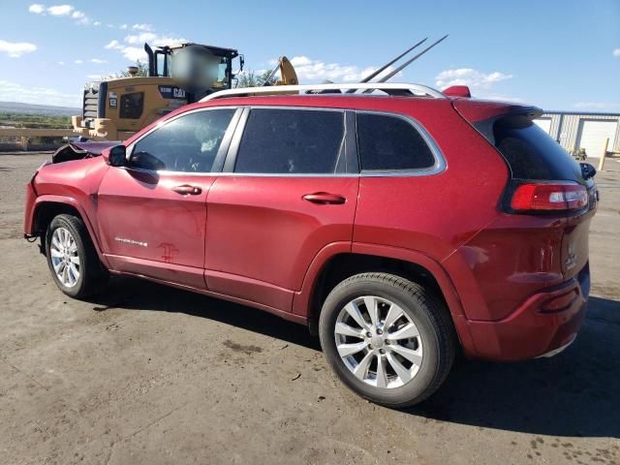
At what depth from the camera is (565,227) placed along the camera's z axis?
270 cm

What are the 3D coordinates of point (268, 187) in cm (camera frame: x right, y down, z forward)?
(-27, -30, 338)

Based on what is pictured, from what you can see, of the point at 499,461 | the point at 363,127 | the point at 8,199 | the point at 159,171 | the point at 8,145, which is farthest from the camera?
the point at 8,145

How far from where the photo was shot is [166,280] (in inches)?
159

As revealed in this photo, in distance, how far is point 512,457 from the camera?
103 inches

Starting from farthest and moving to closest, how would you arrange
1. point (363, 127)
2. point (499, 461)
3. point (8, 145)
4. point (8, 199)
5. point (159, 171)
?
point (8, 145), point (8, 199), point (159, 171), point (363, 127), point (499, 461)

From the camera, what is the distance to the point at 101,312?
14.4 ft

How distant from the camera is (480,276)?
2678mm

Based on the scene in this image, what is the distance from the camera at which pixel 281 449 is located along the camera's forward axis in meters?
2.62

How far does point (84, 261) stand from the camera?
4.43 meters

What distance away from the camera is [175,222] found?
3830mm

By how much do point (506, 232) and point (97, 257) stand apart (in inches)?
136

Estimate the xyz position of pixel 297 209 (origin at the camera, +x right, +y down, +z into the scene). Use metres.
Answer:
(-0.08, -0.14, 3.21)

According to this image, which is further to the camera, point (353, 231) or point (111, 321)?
point (111, 321)

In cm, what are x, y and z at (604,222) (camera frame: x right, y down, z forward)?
(544, -19, 939)

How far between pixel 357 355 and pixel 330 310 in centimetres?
33

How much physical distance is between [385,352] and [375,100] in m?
1.54

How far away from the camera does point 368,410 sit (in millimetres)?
3021

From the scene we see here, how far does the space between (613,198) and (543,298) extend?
13056 mm

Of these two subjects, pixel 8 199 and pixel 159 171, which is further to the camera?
pixel 8 199

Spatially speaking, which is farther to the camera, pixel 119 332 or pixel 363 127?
pixel 119 332

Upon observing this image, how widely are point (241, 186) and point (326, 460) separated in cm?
183

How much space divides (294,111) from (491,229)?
1571 millimetres
